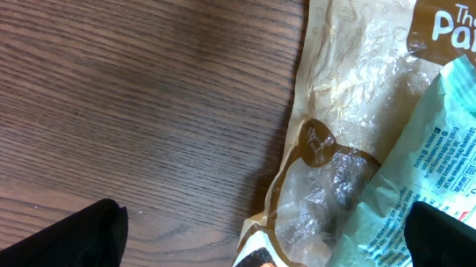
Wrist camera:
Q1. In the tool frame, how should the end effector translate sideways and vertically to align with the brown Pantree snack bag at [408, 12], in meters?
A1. 0.06 right; 0.06 up

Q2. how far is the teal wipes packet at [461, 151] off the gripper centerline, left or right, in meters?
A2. 0.07 right

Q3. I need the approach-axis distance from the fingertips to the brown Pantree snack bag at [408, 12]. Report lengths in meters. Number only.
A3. 0.05

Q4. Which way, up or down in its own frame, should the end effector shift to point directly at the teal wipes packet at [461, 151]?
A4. up

